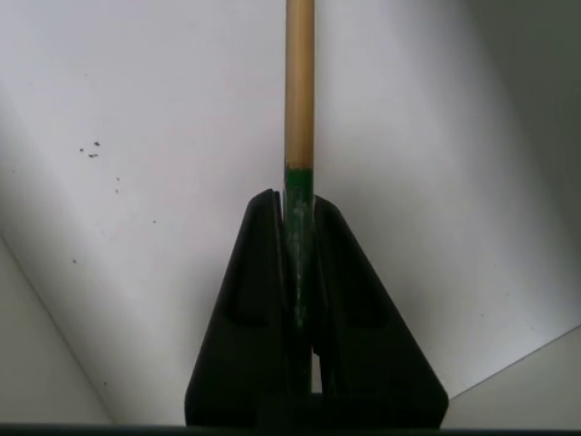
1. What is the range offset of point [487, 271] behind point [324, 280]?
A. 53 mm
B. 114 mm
B. 114 mm
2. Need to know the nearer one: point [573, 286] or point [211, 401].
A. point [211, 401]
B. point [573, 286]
A. point [211, 401]
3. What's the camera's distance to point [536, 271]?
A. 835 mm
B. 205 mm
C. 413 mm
B. 205 mm
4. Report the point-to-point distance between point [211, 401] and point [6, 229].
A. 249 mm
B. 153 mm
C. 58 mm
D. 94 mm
B. 153 mm
